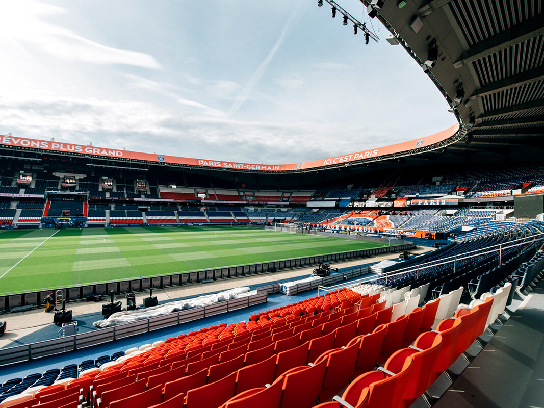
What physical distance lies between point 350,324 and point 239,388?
2.16 metres

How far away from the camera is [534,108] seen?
47.9 feet

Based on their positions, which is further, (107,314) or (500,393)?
(107,314)

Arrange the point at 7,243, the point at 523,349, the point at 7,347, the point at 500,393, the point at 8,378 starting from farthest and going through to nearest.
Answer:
the point at 7,243, the point at 7,347, the point at 8,378, the point at 523,349, the point at 500,393

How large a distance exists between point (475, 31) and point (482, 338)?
430 inches

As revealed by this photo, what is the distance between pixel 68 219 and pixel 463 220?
6354 centimetres

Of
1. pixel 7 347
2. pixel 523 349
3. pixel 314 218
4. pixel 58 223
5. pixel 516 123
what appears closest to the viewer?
pixel 523 349

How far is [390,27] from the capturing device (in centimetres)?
955

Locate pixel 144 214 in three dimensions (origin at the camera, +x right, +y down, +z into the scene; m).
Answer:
(-26.61, 2.22, 53.23)

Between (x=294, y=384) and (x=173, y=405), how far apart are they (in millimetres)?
1120

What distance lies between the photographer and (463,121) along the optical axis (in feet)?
58.0

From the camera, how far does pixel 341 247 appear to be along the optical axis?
31084 millimetres

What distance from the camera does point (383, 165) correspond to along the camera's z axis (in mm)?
59207

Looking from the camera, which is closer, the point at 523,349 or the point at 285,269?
the point at 523,349

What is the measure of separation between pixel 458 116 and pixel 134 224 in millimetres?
52078

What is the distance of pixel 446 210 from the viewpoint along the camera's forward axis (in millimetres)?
40926

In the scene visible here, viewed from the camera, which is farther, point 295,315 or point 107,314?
point 107,314

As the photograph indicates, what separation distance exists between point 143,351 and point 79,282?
11.4 m

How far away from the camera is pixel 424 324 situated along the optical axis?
4.37m

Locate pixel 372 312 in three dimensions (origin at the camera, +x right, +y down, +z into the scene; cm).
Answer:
(237, 256, 600)

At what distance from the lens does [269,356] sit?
3.96 m

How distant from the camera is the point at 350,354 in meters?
2.93

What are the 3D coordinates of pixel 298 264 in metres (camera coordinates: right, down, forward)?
(2.23, 5.14, 21.49)
